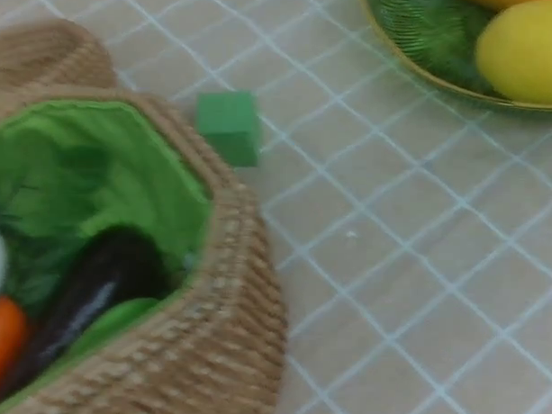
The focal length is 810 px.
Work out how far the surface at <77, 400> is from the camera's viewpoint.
approximately 31.6 cm
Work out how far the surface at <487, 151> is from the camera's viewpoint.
approximately 50.6 cm
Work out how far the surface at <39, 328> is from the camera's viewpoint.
approximately 41.2 cm
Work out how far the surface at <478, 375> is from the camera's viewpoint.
approximately 41.9 cm
